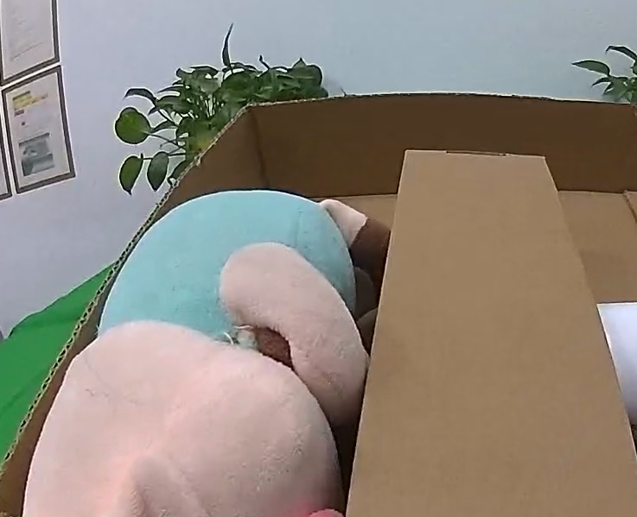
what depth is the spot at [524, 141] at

35.7 cm, roughly.

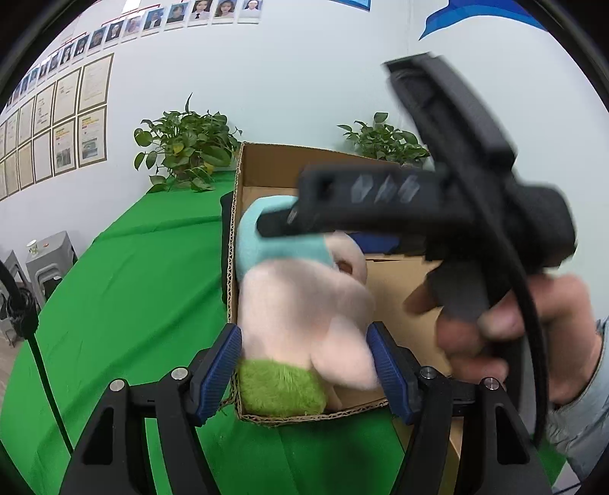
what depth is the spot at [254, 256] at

13.7 cm, roughly.

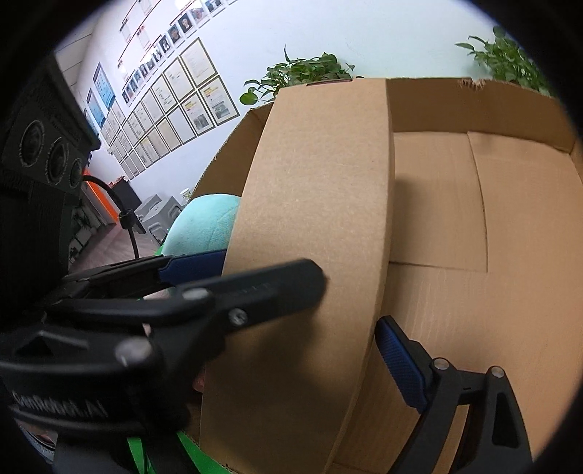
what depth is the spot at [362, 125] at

11.2 cm, roughly.

